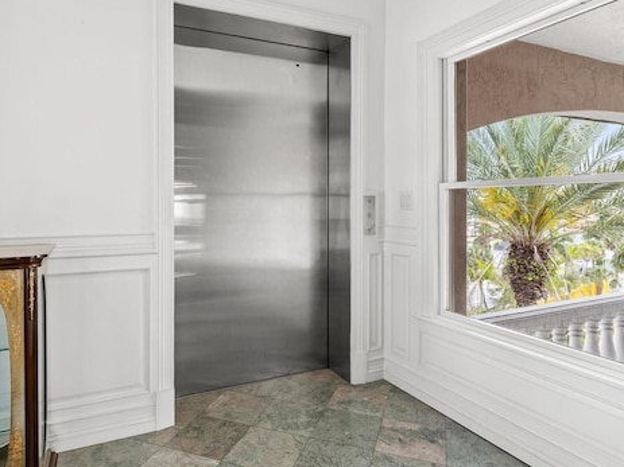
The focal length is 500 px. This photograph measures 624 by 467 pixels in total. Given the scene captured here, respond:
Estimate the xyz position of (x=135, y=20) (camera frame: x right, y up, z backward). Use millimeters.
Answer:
(-900, 1085, -2480)

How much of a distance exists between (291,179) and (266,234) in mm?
408

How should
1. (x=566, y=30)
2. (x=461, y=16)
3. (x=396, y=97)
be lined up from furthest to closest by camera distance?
1. (x=396, y=97)
2. (x=461, y=16)
3. (x=566, y=30)

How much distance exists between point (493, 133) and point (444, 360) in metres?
1.28

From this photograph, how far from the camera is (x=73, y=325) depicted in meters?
2.43

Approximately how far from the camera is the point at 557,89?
230 centimetres

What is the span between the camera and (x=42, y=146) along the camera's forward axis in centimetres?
230

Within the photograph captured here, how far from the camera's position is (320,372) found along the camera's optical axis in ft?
11.4

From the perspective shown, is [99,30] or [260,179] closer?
[99,30]

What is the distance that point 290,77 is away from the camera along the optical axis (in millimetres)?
3261

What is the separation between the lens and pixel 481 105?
270cm

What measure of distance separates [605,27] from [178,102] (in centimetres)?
219

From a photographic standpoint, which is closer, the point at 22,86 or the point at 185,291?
the point at 22,86

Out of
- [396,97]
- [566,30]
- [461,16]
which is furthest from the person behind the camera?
[396,97]

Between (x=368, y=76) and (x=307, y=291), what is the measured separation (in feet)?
4.85

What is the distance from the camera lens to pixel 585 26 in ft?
7.08

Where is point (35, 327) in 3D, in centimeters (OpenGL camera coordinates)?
(-103, -35, -184)

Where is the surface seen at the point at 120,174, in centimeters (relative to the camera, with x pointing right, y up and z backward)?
(-97, 30, -248)

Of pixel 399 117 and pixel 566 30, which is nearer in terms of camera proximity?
pixel 566 30

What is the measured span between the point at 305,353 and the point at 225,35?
2129 mm

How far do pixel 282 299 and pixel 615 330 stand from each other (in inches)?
74.5

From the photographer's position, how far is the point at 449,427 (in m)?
2.69

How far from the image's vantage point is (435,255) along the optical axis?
9.55 ft
